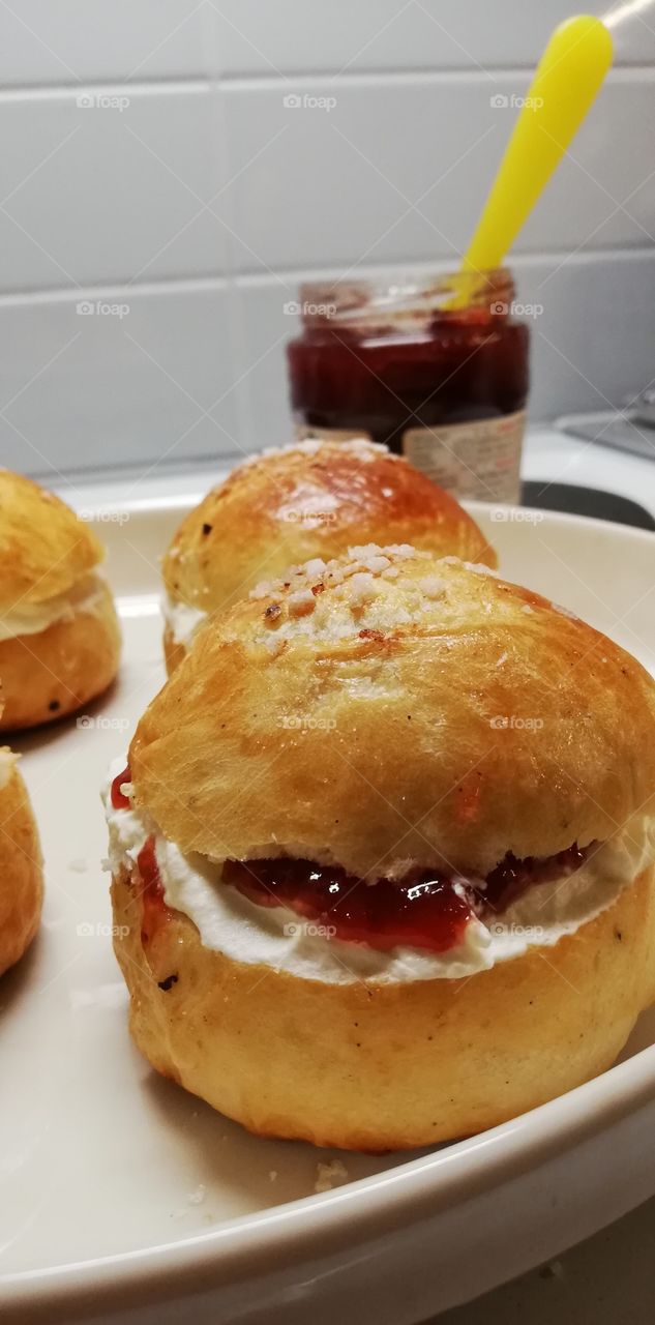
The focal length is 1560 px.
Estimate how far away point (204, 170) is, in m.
0.659
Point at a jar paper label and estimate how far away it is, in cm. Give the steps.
Position in the image: (471, 455)
Edges: (403, 450), (520, 460)
Apparent size = sqrt((520 - 403)^2 + (460 - 450)^2) = 117 px
Actual size ≈ 3.9 cm
Depth = focal length * actual size / apparent size = 1560 * 3.9 / 117 = 52.0 cm
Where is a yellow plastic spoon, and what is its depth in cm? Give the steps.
Position in the image: (541, 134)
Edges: (478, 269), (594, 18)
Apparent size = sqrt((594 - 478)^2 + (269 - 18)^2) = 277 px
Actual size ≈ 8.3 cm
Depth = focal length * actual size / apparent size = 1560 * 8.3 / 277 = 46.7 cm
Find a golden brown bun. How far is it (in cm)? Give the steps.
Position in the image: (308, 520)
Edges: (169, 549), (454, 498)
Apparent size = sqrt((454 - 169)^2 + (549 - 498)^2) = 290 px
Actual size ≈ 8.0 cm
Depth = focal length * actual size / apparent size = 1560 * 8.0 / 290 = 43.0 cm
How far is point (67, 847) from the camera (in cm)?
39.0
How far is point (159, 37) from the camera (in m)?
0.630
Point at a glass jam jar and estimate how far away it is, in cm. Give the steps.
Position in the image: (420, 375)
Edges: (300, 312), (523, 425)
Apparent size = sqrt((523 - 300)^2 + (425 - 312)^2) = 250 px
Actual size ≈ 8.1 cm
Depth = focal length * actual size / apparent size = 1560 * 8.1 / 250 = 50.5 cm
